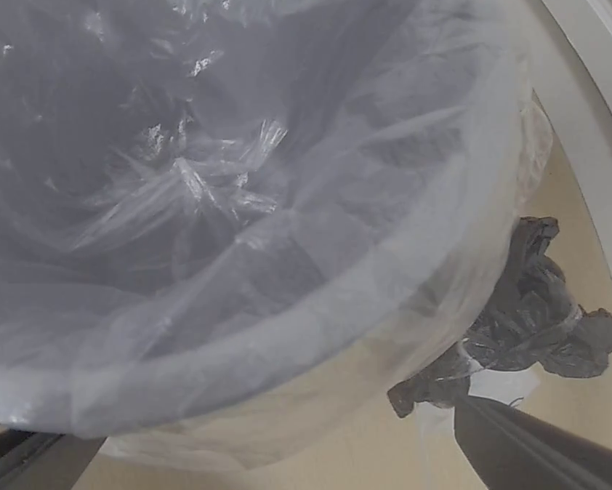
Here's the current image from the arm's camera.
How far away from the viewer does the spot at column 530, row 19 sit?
It's about 37.0 cm away.
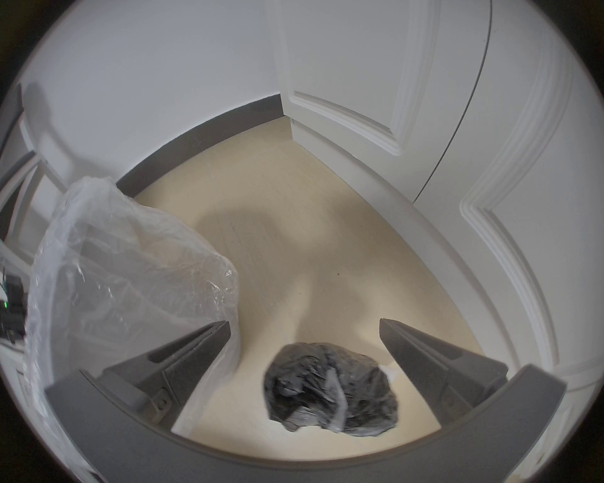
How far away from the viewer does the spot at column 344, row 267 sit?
It's about 26.5 cm away.
